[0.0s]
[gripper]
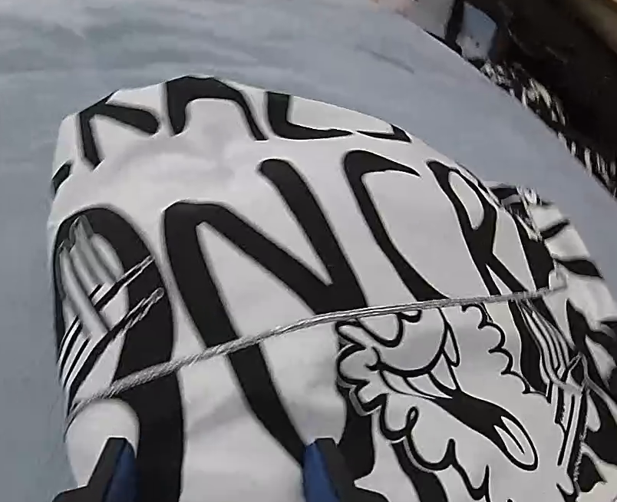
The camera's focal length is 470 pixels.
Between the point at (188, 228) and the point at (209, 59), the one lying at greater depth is the point at (209, 59).
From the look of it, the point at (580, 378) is 18.6 centimetres from the camera.
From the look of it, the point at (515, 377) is 16.6 centimetres from the camera.
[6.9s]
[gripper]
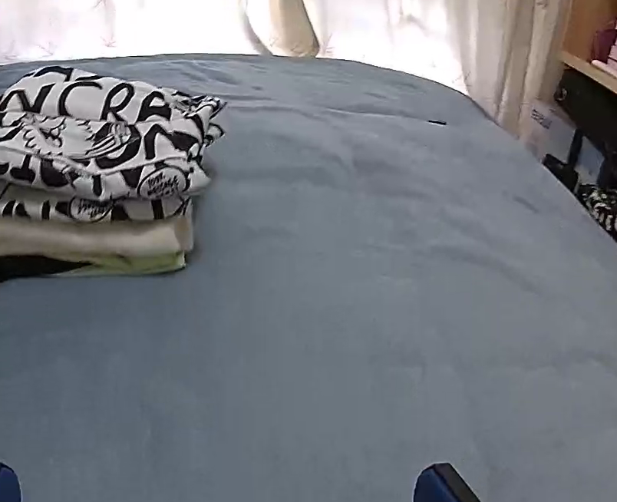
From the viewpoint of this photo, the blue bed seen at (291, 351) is 45.3 centimetres away.
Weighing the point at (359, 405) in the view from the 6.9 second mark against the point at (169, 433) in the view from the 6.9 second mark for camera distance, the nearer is the point at (169, 433) in the view from the 6.9 second mark.
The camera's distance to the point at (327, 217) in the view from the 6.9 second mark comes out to 66.0 centimetres.
